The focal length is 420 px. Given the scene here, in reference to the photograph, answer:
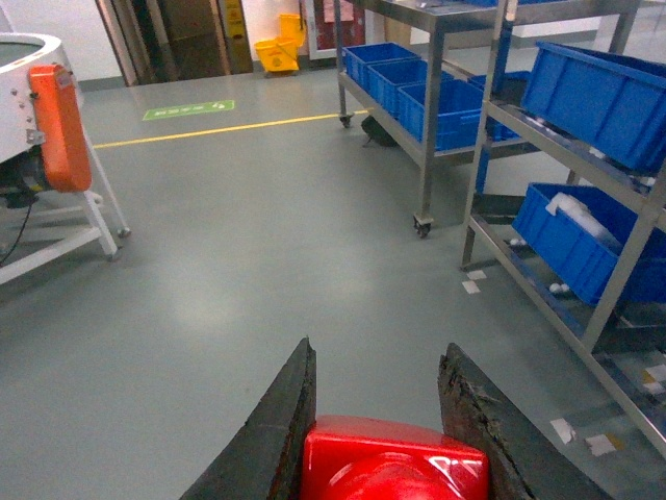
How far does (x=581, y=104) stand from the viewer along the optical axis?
39.50 inches

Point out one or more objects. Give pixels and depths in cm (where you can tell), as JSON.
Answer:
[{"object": "grey floor", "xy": [239, 271]}, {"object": "small glossy red plastic block", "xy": [394, 470], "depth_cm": 7.1}]

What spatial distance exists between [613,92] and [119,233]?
201.5 centimetres

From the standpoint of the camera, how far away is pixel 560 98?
1.066 metres

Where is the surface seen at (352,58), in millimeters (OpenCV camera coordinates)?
(71, -1214, 2501)

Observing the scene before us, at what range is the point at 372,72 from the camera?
7.234ft

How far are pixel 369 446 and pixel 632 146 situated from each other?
1046 mm

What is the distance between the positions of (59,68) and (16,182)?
0.430m

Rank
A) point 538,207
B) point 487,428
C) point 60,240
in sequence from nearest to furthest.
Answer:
point 487,428, point 538,207, point 60,240

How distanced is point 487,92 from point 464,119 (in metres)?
0.354

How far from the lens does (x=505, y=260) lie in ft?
4.382

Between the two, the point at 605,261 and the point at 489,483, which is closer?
the point at 489,483

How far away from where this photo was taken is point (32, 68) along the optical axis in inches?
55.55

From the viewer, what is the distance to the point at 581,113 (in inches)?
39.54

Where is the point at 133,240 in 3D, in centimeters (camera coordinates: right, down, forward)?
(-99.4, -9.6, 199.7)

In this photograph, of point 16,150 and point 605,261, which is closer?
point 605,261

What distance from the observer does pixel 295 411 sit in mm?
71

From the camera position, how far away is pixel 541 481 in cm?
6.1
